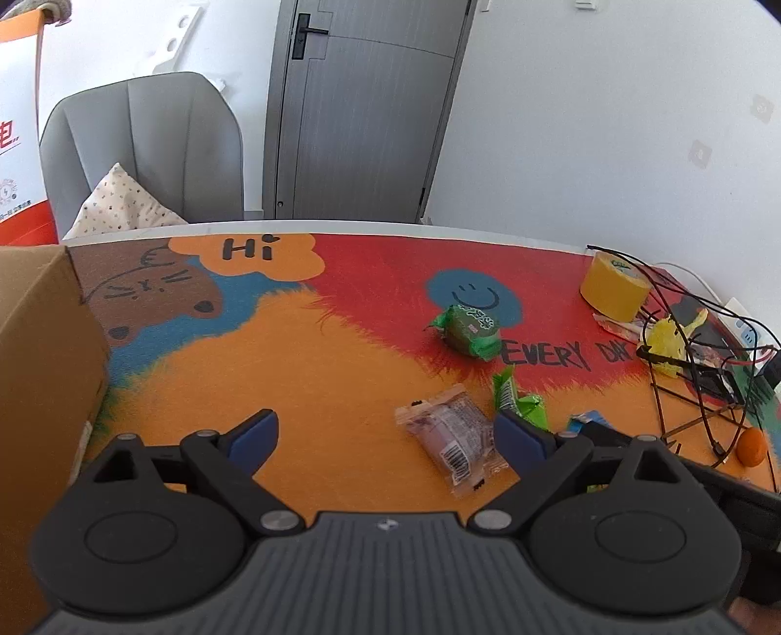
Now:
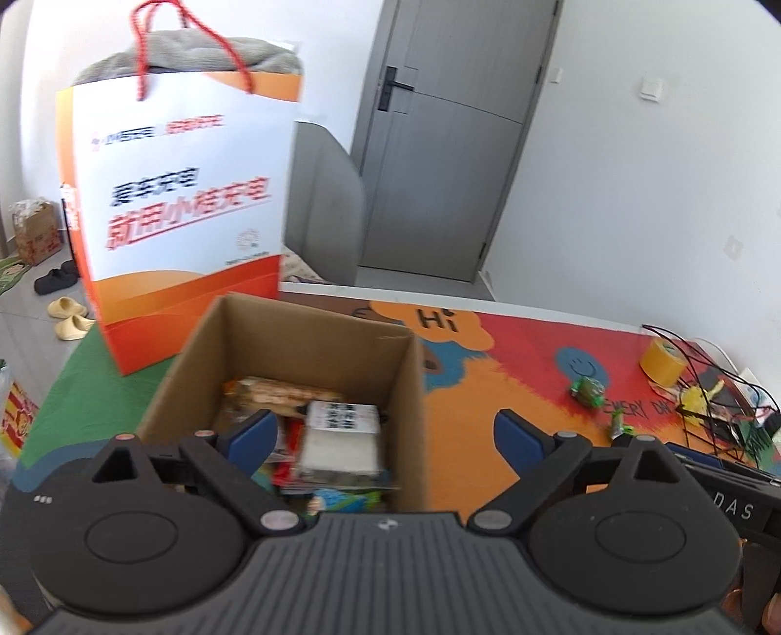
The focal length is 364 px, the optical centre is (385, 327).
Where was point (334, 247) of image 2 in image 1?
[213, 198]
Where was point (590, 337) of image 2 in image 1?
[500, 257]
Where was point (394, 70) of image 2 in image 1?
[307, 16]
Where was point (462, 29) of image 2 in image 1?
out of view
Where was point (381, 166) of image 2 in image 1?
[302, 116]
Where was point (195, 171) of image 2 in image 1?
out of view
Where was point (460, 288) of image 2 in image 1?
hidden
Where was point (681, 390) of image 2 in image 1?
[645, 325]
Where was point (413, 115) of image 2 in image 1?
[331, 60]
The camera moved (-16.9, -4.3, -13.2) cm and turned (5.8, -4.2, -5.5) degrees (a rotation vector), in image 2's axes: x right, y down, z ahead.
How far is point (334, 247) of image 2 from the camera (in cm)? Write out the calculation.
Same point in image 1: (213, 198)
Lens distortion: too large to triangulate
Depth ≈ 87.4 cm
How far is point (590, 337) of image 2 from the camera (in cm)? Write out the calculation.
Same point in image 1: (500, 257)
Lens distortion: too large to triangulate
Depth ≈ 53.2 cm
